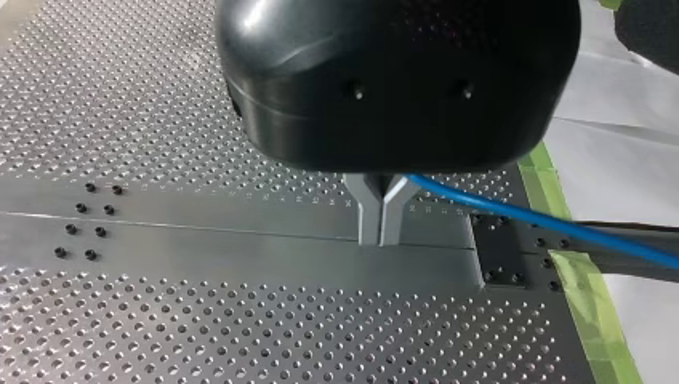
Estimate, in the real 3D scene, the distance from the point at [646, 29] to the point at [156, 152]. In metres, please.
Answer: I get 0.921 m.
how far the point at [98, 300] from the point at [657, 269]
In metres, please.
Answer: Somewhere around 0.626 m.
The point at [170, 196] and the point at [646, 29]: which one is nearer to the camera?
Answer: Going with the point at [170, 196].
